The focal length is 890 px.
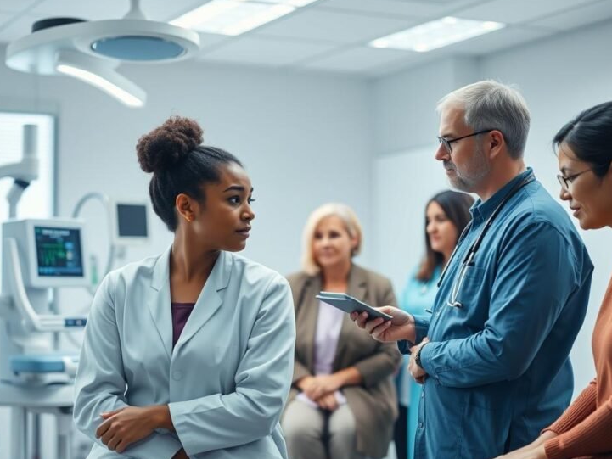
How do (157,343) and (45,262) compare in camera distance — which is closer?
(157,343)

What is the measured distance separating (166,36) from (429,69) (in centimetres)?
279

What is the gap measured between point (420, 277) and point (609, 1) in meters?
1.75

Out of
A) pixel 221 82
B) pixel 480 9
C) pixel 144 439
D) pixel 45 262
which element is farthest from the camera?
pixel 221 82

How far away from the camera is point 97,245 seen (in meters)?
5.55

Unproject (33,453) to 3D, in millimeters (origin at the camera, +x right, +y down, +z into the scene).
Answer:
(-1244, 1023, 4072)

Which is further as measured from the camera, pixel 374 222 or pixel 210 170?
pixel 374 222

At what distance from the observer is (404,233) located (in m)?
6.11

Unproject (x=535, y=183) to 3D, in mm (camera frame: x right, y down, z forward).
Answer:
(548, -110, 2130)

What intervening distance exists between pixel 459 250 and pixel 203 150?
70cm

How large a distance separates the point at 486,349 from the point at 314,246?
231 centimetres

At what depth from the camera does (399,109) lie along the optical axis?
20.4 ft

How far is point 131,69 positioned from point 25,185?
1.86m

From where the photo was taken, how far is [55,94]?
5.48 m

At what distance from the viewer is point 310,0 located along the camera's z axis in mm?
4475

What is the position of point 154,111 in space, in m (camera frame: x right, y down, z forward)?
(-0.98, -0.76, 5.78)

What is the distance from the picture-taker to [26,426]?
393cm

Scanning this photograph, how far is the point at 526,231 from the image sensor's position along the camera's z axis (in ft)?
6.43

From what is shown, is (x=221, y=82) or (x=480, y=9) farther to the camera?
(x=221, y=82)

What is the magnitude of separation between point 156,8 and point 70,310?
197 cm

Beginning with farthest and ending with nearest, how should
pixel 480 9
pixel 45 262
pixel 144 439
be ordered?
pixel 480 9, pixel 45 262, pixel 144 439

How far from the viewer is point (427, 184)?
19.3 ft

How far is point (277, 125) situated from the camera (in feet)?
20.4
